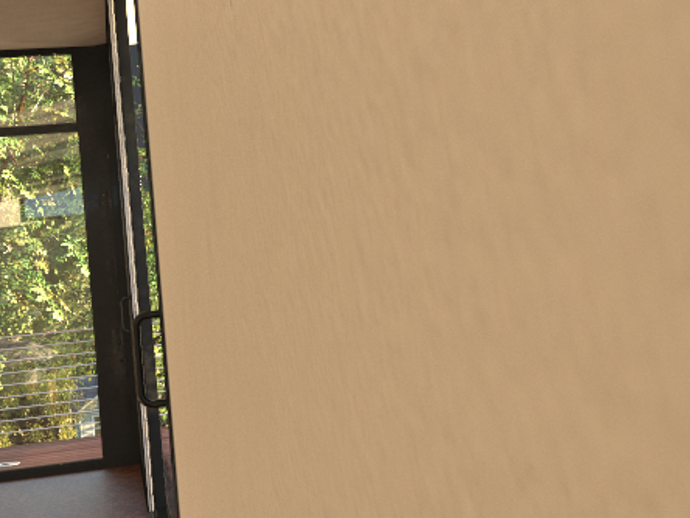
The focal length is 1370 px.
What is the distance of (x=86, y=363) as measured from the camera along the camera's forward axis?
27.3 ft

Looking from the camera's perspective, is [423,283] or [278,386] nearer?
[423,283]

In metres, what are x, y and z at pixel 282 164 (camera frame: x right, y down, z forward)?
(-0.02, -0.03, 0.38)

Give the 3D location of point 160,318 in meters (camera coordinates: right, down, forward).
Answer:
(-0.31, 0.10, 2.44)

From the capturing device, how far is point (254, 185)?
0.46 meters

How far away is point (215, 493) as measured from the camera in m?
0.82

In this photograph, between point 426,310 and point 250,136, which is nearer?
point 426,310

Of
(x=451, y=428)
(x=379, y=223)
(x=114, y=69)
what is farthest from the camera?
(x=114, y=69)

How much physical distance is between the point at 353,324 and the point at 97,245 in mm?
8177

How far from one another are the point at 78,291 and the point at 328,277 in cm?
816

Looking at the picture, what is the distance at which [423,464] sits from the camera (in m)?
0.23

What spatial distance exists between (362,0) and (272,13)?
0.13 meters

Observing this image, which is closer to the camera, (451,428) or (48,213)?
(451,428)

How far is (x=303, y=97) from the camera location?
0.33 metres

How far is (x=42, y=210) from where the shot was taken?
327 inches

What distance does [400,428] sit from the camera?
25cm

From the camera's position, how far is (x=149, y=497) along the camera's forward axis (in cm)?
650

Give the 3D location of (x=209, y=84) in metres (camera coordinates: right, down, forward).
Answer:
(-0.06, -0.08, 0.62)

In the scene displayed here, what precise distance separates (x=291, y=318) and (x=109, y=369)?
809cm

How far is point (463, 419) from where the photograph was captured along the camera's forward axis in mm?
200

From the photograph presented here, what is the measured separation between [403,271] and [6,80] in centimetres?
836

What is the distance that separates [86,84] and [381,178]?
327 inches

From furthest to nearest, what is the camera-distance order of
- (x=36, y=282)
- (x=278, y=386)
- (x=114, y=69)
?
(x=36, y=282)
(x=114, y=69)
(x=278, y=386)
